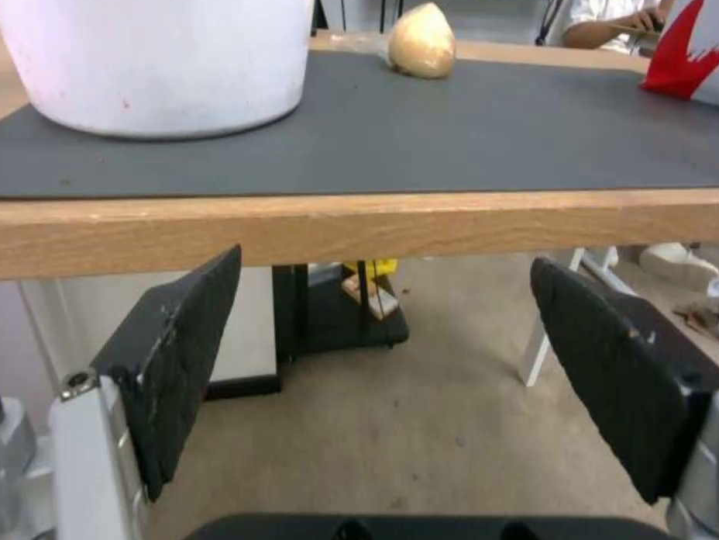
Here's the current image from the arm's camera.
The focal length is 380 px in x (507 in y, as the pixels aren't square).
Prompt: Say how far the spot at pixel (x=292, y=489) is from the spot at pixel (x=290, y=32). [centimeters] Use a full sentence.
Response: Between the spot at pixel (x=292, y=489) and the spot at pixel (x=290, y=32), the distance is 86.3 cm.

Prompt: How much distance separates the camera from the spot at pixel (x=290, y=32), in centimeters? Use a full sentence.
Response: The estimated depth of the spot at pixel (x=290, y=32) from the camera is 26.6 cm.

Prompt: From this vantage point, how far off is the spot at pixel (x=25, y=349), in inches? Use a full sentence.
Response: Seen from the camera, the spot at pixel (x=25, y=349) lies at a depth of 32.5 in.

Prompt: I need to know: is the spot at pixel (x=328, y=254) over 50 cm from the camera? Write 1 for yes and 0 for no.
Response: 0

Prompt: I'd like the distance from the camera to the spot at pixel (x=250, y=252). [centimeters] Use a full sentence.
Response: The spot at pixel (x=250, y=252) lies at roughly 20.8 cm from the camera.

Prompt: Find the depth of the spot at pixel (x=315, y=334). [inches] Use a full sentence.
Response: The range from the camera to the spot at pixel (x=315, y=334) is 48.8 in.

